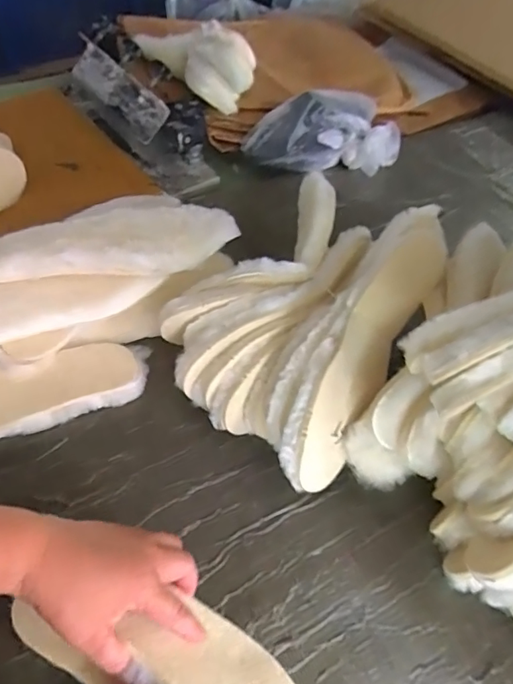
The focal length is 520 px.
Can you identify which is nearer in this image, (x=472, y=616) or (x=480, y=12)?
(x=472, y=616)

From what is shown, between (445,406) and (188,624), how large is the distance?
257 mm

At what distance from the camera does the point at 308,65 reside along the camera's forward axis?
0.999 meters

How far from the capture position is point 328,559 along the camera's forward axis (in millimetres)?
495

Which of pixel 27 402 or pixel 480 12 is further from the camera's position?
pixel 480 12

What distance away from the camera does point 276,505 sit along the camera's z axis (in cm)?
52.0

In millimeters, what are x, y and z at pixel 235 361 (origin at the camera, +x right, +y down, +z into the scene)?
(-21, 20, 521)

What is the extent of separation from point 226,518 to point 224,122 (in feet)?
1.922

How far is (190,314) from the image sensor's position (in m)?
0.542

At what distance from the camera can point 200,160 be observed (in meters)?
0.825

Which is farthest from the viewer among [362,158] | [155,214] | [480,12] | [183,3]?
[183,3]

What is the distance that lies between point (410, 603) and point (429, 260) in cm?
33.4

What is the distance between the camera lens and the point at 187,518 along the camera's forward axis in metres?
0.500

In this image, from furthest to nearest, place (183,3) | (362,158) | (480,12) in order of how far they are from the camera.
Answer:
(183,3), (480,12), (362,158)

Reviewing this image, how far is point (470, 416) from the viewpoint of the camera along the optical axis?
0.436 meters

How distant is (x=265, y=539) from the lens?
0.500 metres

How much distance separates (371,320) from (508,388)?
0.554 feet

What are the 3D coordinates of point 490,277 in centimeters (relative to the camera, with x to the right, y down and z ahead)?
(23.4, -6.5, 53.0)

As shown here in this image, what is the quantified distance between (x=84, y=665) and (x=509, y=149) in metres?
0.977

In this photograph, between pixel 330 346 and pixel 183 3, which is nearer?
pixel 330 346

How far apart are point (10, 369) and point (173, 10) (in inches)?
41.95

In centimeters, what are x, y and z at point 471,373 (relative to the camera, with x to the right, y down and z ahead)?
(16.2, 2.4, 39.4)

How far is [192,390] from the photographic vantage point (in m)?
0.533
